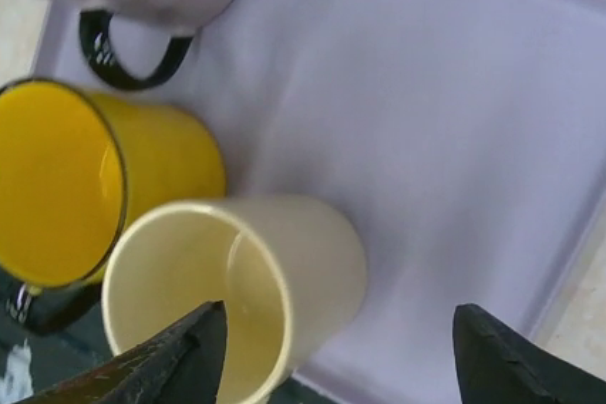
the lavender rectangular tray at column 468, row 103 distance (gripper tips):
14.6 centimeters
